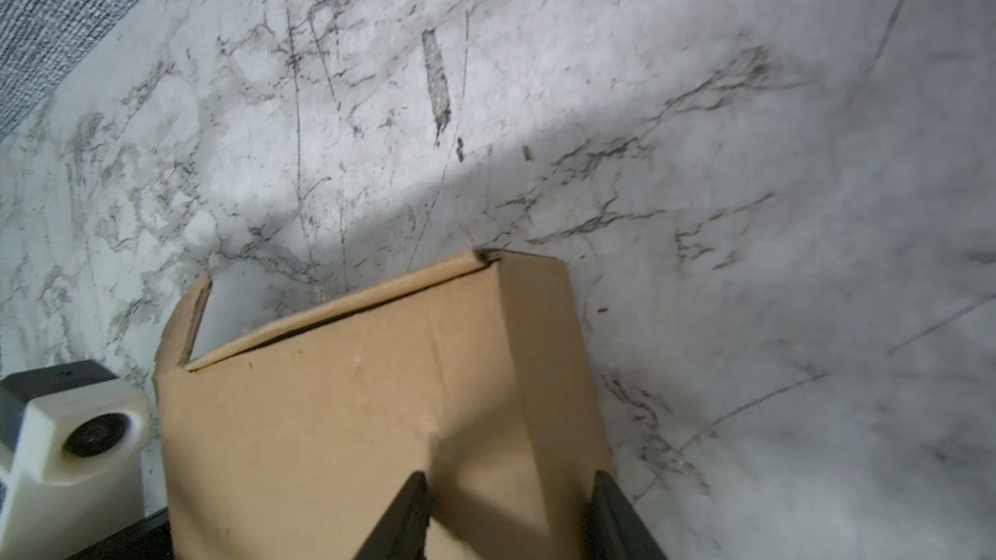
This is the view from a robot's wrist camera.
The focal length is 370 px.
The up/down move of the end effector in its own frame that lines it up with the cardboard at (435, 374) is 3 cm up.
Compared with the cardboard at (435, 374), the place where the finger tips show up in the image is lower.
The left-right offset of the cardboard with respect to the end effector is 2 cm to the left.
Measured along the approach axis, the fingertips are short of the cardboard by 1 cm.
